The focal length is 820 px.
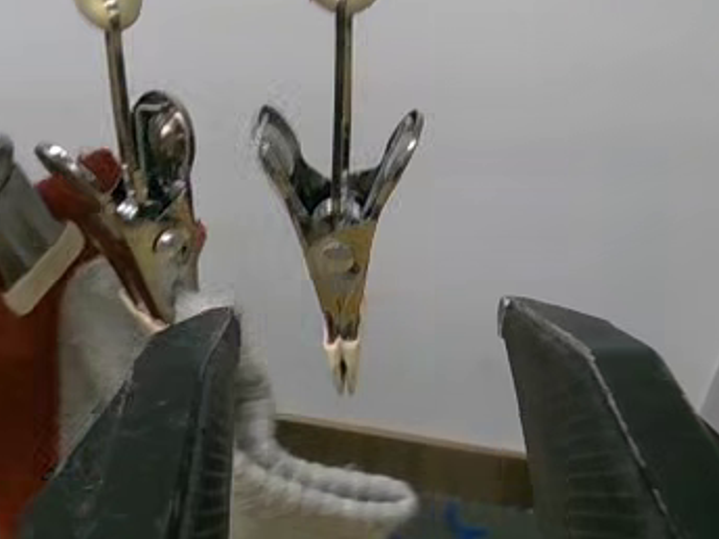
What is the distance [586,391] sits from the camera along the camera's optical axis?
80mm

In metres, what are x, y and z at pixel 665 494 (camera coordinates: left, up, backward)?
(-0.024, -0.018, -0.067)

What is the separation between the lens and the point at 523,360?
99 mm

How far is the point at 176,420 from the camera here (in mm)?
73

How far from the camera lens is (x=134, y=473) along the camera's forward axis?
0.07m

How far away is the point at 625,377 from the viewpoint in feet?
0.26

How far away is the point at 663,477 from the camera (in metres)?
0.07

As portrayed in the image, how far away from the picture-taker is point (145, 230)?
15.9 cm

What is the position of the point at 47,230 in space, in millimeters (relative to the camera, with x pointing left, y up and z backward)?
(70, 9, -176)

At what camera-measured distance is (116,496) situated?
0.07 meters

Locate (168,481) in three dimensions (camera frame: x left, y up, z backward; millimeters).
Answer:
(16, -17, -67)

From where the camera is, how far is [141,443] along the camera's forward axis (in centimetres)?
7.0
